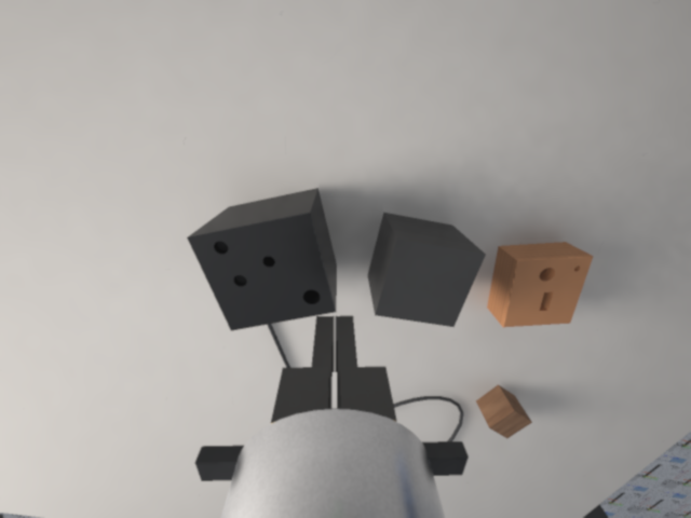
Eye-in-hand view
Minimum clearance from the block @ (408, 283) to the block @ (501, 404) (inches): 6 in
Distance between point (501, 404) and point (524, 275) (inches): 7 in
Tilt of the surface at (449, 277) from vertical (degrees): 90°
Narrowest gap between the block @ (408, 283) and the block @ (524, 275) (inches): 2 in
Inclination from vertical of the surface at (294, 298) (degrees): 90°
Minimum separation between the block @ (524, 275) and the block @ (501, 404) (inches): 4 in
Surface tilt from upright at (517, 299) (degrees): 90°
